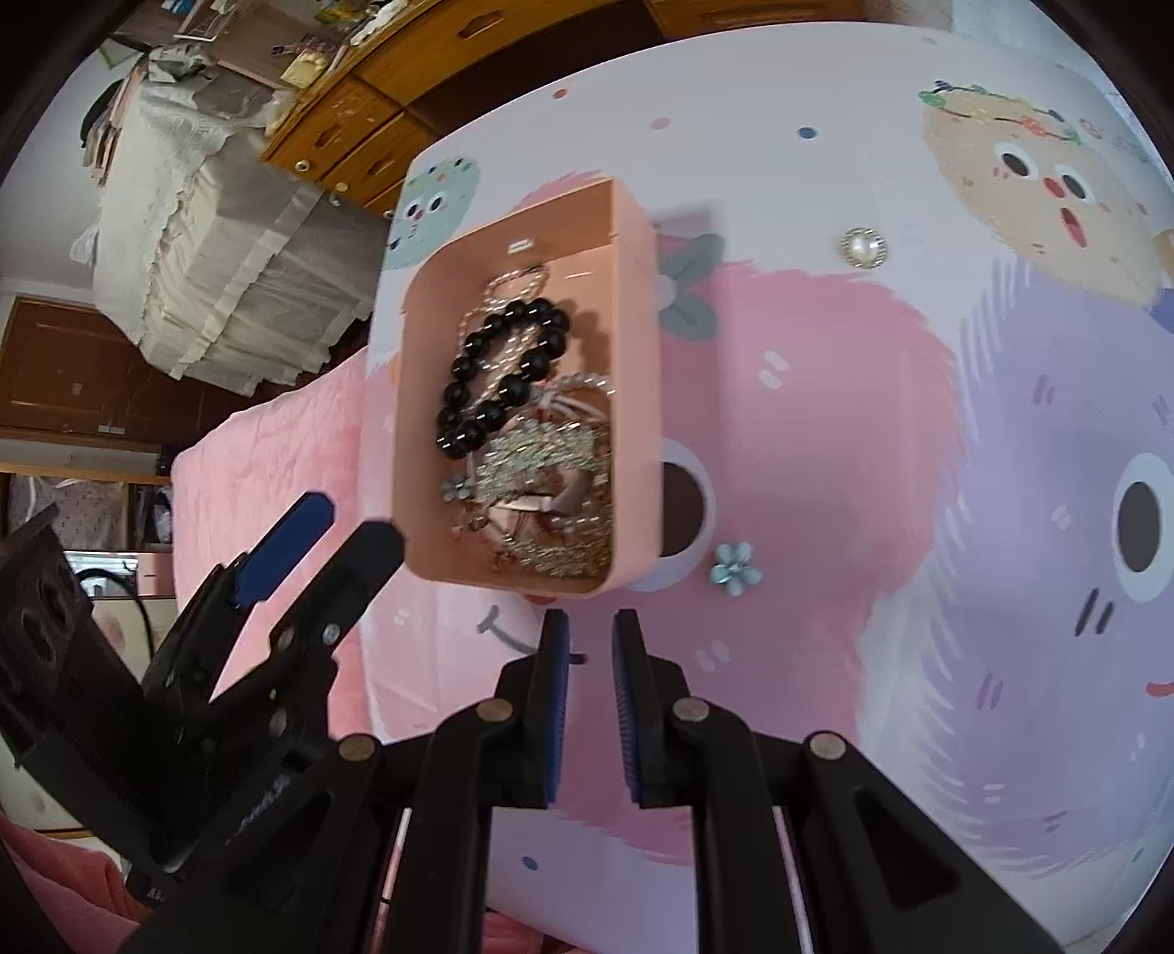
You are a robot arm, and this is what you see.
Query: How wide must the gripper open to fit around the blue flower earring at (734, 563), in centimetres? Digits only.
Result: 2.1
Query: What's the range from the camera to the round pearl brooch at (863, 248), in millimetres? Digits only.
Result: 151
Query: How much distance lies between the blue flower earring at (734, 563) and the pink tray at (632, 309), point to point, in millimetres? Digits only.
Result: 112
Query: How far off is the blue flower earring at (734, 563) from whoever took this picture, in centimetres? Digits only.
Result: 17.9
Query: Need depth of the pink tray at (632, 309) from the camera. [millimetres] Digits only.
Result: 168
